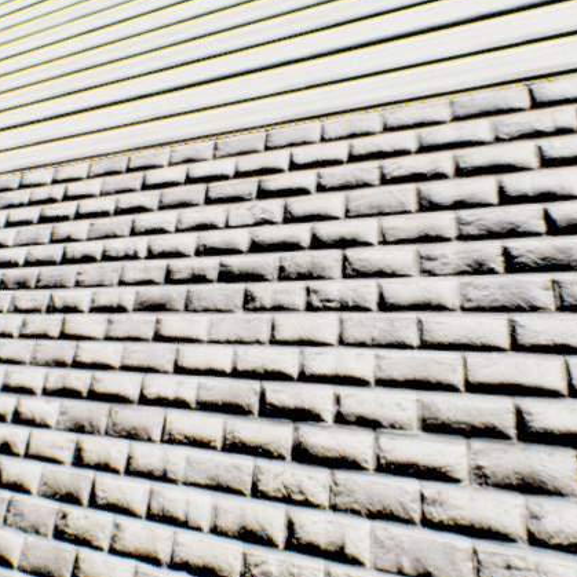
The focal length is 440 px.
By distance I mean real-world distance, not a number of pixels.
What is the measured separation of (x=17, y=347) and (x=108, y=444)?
728mm

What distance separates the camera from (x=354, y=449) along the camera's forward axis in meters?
1.36

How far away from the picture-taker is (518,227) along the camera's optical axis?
136cm

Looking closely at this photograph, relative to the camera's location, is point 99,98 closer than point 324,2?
No

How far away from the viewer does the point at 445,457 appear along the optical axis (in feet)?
4.15

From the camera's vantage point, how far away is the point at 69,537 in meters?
1.66

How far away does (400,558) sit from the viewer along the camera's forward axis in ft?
4.09

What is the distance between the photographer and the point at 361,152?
65.2 inches

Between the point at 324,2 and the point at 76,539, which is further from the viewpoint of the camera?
the point at 324,2

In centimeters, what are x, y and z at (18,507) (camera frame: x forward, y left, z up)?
(178, 102, -82)

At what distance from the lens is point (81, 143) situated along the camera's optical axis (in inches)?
92.7

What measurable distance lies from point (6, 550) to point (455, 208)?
2036 millimetres

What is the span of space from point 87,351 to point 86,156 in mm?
1080

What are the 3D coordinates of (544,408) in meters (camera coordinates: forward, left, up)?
(1.20, -0.69, -0.31)

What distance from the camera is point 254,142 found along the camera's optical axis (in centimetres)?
188

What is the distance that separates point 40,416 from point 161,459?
0.64 m

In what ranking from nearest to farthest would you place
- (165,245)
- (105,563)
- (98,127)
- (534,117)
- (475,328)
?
(475,328)
(534,117)
(105,563)
(165,245)
(98,127)

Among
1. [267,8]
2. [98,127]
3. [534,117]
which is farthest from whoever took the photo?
[98,127]

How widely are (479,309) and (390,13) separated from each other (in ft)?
4.43

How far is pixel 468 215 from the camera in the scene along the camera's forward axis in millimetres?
1427

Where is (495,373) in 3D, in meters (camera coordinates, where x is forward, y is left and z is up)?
(1.27, -0.59, -0.24)

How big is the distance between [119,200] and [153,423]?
3.48 feet
